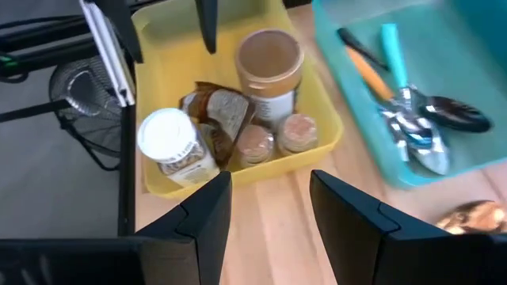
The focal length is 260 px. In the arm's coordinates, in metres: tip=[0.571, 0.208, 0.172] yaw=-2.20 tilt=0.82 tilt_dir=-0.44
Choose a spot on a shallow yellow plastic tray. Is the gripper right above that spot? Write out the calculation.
Shallow yellow plastic tray: at (312, 154)
Going straight down, the gripper lands at: (295, 231)
Error right in the image ≈ 0.022 m
Error up in the image ≈ 0.063 m
Image right, in the arm's axes = (cos(yaw), sin(yaw)) = (cos(-2.20), sin(-2.20)) = (-0.589, -0.808)
Image up, in the arm's axes = (-sin(yaw), cos(yaw)) = (0.808, -0.589)
Move = error right × image right + error up × image up = 0.022 × (-0.589, -0.808) + 0.063 × (0.808, -0.589) = (0.038, -0.055) m
Target = tip + move = (0.571, 0.208) + (0.038, -0.055) = (0.609, 0.153) m
Length of the move = √(0.038² + (-0.055)²) = 0.067 m
Lined up (within 0.02 m)? 0.067 ≥ 0.02, so no
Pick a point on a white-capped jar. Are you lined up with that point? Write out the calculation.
White-capped jar: at (169, 142)
Going straight down, the gripper lands at: (295, 231)
Error right in the image ≈ -0.087 m
Error up in the image ≈ 0.054 m
Image right, in the arm's axes = (cos(yaw), sin(yaw)) = (cos(-2.20), sin(-2.20)) = (-0.589, -0.808)
Image up, in the arm's axes = (-sin(yaw), cos(yaw)) = (0.808, -0.589)
Move = error right × image right + error up × image up = -0.087 × (-0.589, -0.808) + 0.054 × (0.808, -0.589) = (0.095, 0.038) m
Target = tip + move = (0.571, 0.208) + (0.095, 0.038) = (0.666, 0.246) m
Length of the move = √(0.095² + 0.038²) = 0.102 m
Lined up (within 0.02 m)? 0.102 ≥ 0.02, so no
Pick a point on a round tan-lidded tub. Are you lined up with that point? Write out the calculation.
Round tan-lidded tub: at (270, 64)
Going straight down, the gripper lands at: (295, 231)
Error right in the image ≈ -0.007 m
Error up in the image ≈ 0.124 m
Image right, in the arm's axes = (cos(yaw), sin(yaw)) = (cos(-2.20), sin(-2.20)) = (-0.589, -0.808)
Image up, in the arm's axes = (-sin(yaw), cos(yaw)) = (0.808, -0.589)
Move = error right × image right + error up × image up = -0.007 × (-0.589, -0.808) + 0.124 × (0.808, -0.589) = (0.104, -0.067) m
Target = tip + move = (0.571, 0.208) + (0.104, -0.067) = (0.675, 0.141) m
Length of the move = √(0.104² + (-0.067)²) = 0.124 m
Lined up (within 0.02 m)? 0.124 ≥ 0.02, so no
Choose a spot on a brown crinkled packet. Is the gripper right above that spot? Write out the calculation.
Brown crinkled packet: at (220, 115)
Going straight down, the gripper lands at: (295, 231)
Error right in the image ≈ -0.066 m
Error up in the image ≈ 0.110 m
Image right, in the arm's axes = (cos(yaw), sin(yaw)) = (cos(-2.20), sin(-2.20)) = (-0.589, -0.808)
Image up, in the arm's axes = (-sin(yaw), cos(yaw)) = (0.808, -0.589)
Move = error right × image right + error up × image up = -0.066 × (-0.589, -0.808) + 0.110 × (0.808, -0.589) = (0.128, -0.011) m
Target = tip + move = (0.571, 0.208) + (0.128, -0.011) = (0.699, 0.197) m
Length of the move = √(0.128² + (-0.011)²) = 0.128 m
Lined up (within 0.02 m)? 0.128 ≥ 0.02, so no
